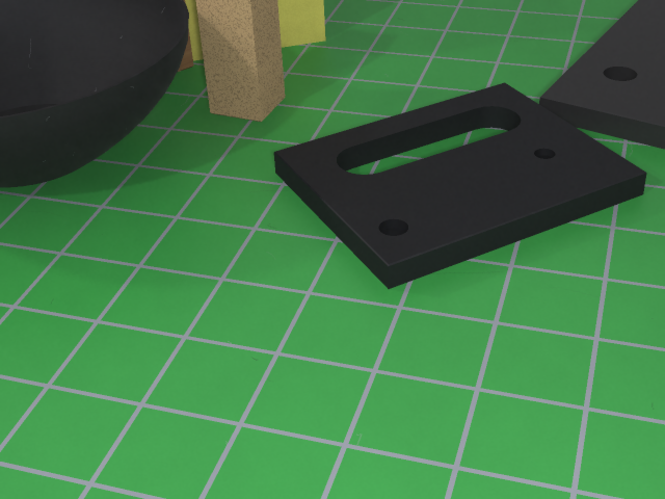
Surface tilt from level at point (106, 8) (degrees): 59
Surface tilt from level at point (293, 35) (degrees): 90
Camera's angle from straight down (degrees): 54
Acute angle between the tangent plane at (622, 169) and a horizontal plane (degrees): 0
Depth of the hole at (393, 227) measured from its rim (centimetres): 0.4
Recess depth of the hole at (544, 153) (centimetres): 0.3
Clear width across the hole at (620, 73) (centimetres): 1.5
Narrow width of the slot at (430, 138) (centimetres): 2.4
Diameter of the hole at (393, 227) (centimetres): 1.1
